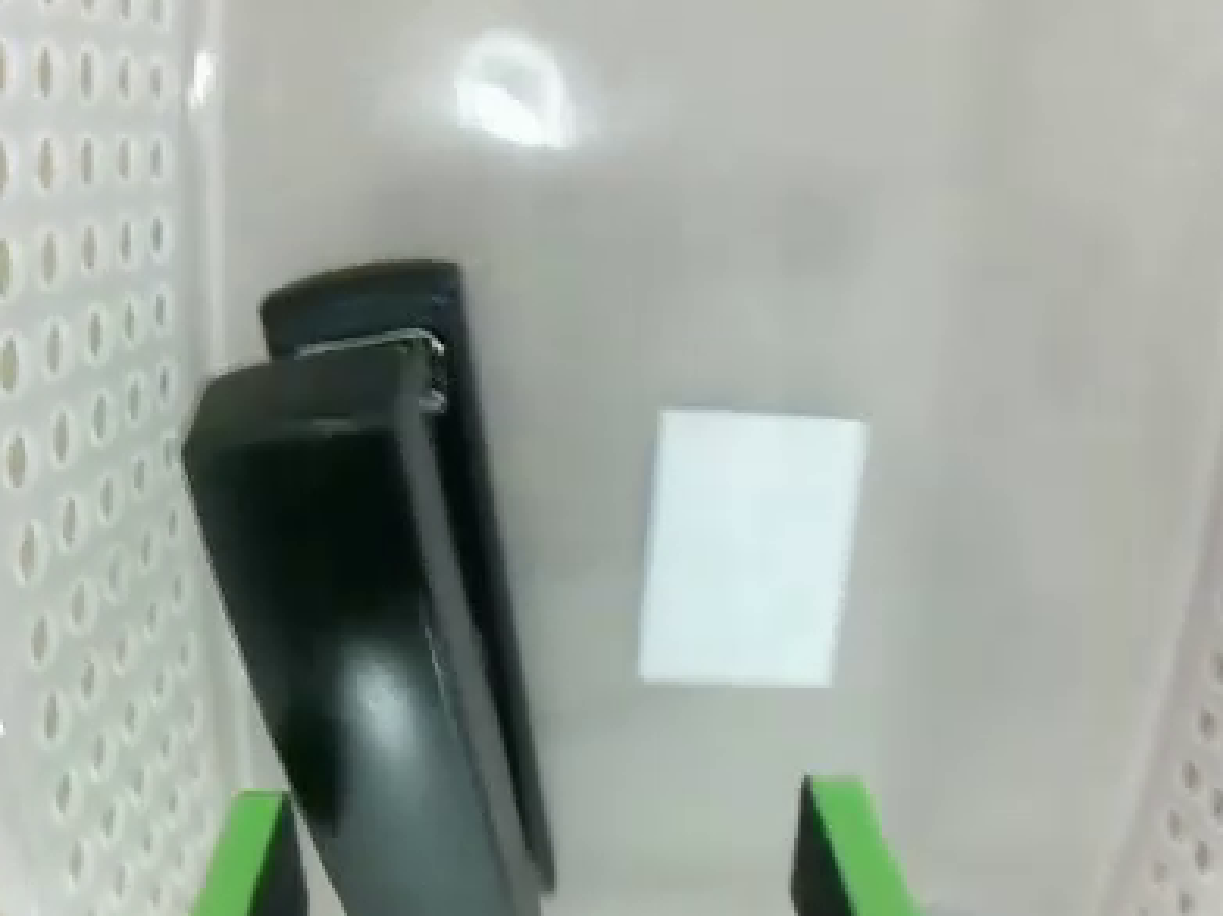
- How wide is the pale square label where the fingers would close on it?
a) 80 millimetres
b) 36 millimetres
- b
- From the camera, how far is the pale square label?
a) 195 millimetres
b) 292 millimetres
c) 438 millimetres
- a
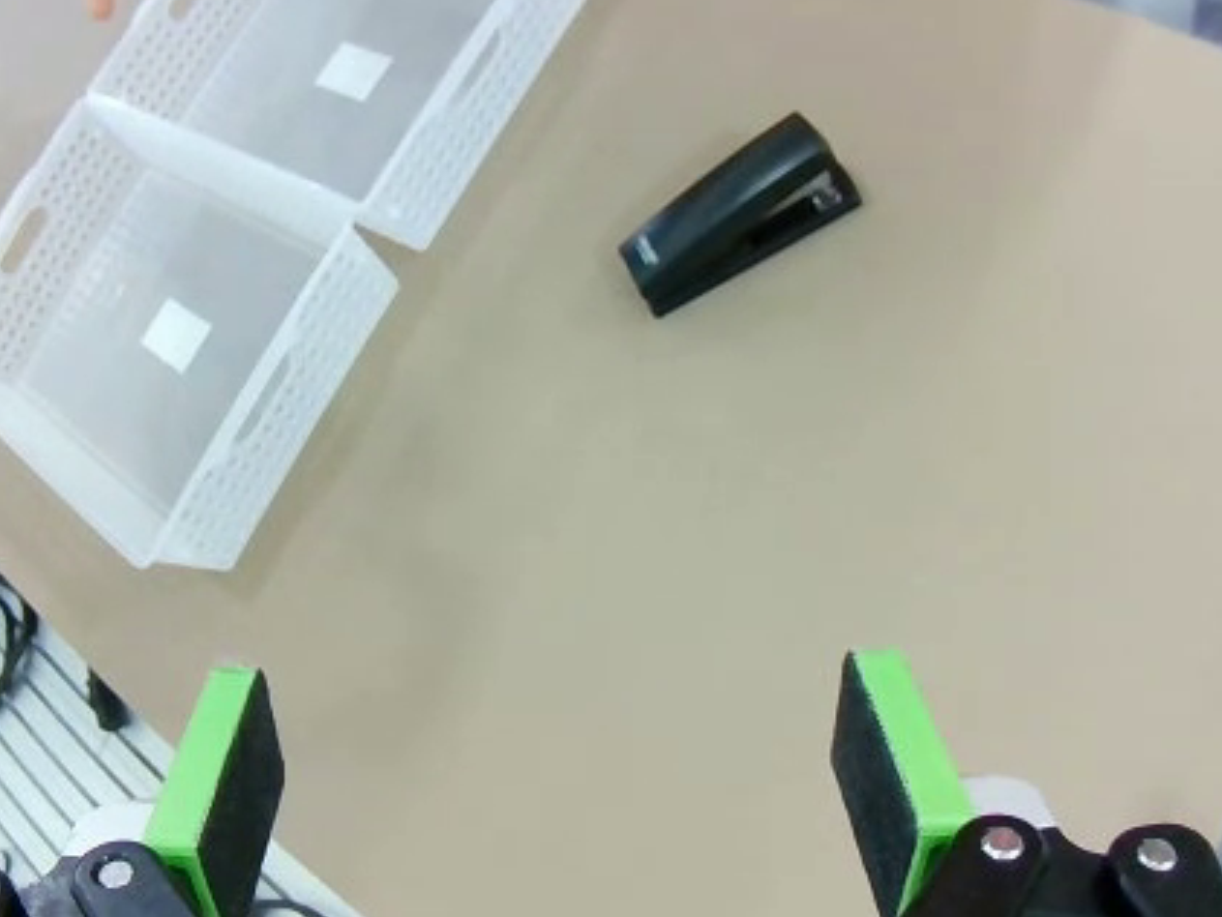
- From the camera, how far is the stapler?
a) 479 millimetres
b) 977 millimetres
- a
